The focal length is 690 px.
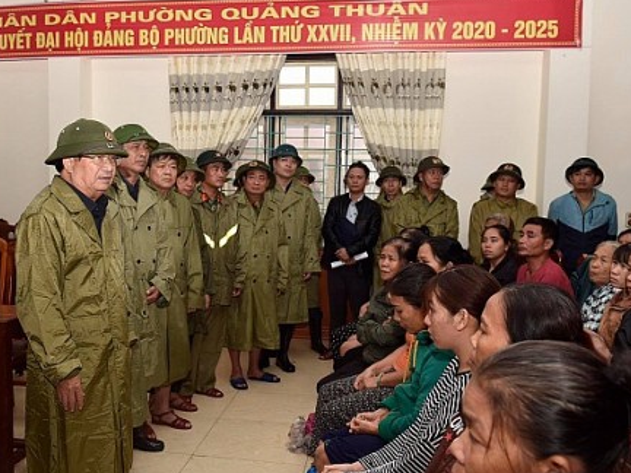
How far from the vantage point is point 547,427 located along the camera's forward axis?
1.01 metres

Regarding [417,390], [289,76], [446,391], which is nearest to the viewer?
[446,391]

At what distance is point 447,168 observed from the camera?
529 cm

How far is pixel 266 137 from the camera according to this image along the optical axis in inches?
240

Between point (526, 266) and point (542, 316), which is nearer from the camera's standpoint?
point (542, 316)

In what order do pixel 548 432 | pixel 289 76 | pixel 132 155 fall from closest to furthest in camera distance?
1. pixel 548 432
2. pixel 132 155
3. pixel 289 76

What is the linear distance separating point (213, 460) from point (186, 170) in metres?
1.65

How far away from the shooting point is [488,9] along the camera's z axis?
5.31 m

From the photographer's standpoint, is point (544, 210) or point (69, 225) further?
point (544, 210)

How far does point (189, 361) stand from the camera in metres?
3.70

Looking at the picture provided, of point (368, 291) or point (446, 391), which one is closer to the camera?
point (446, 391)

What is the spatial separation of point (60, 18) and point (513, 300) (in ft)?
16.7

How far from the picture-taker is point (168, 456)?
3.19m

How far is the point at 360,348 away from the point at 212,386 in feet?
3.68

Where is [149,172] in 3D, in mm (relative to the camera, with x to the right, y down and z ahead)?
(-847, -325, 3460)

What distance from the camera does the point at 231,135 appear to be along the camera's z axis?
5.75 meters

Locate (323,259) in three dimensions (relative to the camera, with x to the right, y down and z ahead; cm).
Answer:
(6, 18, 533)

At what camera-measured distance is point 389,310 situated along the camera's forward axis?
331 cm

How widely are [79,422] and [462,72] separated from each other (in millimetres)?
4414

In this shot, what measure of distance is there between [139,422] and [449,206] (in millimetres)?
3083

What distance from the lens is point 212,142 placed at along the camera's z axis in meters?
5.76

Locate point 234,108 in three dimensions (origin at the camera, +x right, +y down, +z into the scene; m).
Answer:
(-0.68, -1.06, 5.73)

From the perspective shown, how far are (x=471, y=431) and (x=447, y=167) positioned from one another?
444 centimetres
